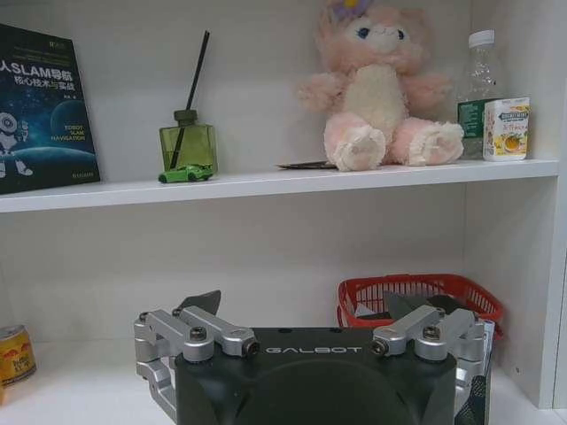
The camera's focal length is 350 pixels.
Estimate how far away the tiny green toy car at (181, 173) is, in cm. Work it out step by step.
True size ≈ 7.7 cm
Opposite edges: (159, 175), (213, 171)
Size in the image = √((213 − 159)² + (175 − 171)²) = 54 px
Depth = focal length × true size / size in the image = 350 × 7.7 / 54 = 49.9 cm
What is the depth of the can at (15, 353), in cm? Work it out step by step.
True size ≈ 9.9 cm
Opposite edges: (12, 327), (19, 380)
Size in the image = √((19 − 12)² + (380 − 327)²) = 53 px
Depth = focal length × true size / size in the image = 350 × 9.9 / 53 = 65.4 cm
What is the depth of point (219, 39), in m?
0.623
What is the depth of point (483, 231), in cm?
60.8
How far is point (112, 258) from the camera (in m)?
0.719
